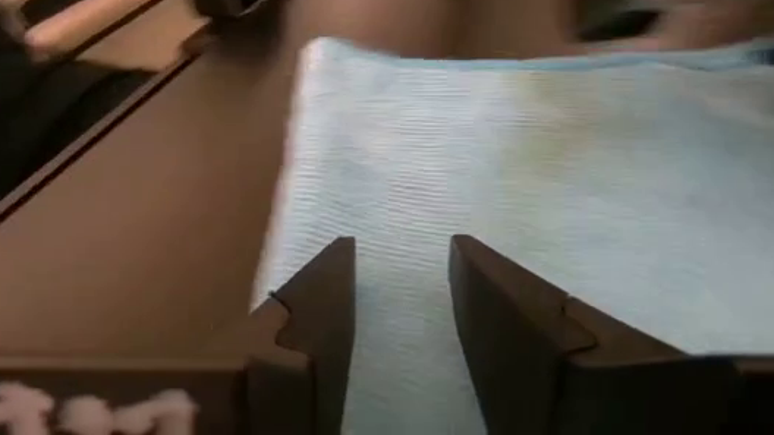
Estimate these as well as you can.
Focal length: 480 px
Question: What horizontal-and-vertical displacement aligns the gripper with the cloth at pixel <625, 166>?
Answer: right by 71 millimetres, up by 8 millimetres

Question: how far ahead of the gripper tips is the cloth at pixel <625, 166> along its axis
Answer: 39 millimetres

